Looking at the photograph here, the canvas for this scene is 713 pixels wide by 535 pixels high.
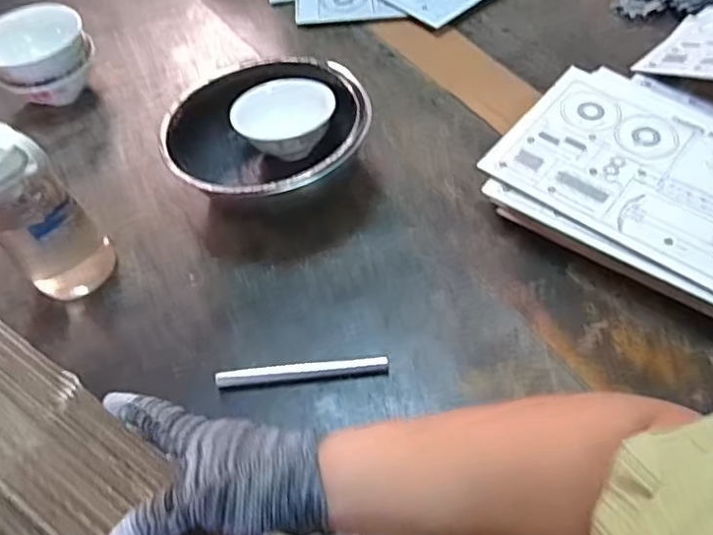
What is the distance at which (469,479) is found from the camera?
34.0 centimetres

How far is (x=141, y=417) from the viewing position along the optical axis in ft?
1.222

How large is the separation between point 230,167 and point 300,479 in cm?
52.9

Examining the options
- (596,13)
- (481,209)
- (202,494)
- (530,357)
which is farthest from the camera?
(596,13)

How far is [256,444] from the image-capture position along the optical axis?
329mm

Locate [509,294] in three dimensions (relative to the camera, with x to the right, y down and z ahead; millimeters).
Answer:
(173, 30, 657)

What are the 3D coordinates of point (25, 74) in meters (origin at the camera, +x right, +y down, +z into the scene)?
(-0.451, -0.265, 0.839)

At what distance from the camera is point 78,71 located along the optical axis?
865 mm

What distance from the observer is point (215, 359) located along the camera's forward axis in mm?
649

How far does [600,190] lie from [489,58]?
33.6 centimetres

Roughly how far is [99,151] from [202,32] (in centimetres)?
28.0

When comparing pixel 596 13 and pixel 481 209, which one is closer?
pixel 481 209

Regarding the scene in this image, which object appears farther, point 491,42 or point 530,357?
point 491,42

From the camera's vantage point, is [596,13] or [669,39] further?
[596,13]

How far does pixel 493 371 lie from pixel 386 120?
40.2 centimetres

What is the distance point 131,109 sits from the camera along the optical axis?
2.945 feet

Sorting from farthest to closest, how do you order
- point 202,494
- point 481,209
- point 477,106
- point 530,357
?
1. point 477,106
2. point 481,209
3. point 530,357
4. point 202,494

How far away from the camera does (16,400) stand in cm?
38.7

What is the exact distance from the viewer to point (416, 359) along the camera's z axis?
62.3 cm

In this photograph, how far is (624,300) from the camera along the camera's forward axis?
63.6cm

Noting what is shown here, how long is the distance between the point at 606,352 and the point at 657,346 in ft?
0.178

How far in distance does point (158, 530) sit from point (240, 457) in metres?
0.050

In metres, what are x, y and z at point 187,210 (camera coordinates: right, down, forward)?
(-0.215, -0.073, 0.775)
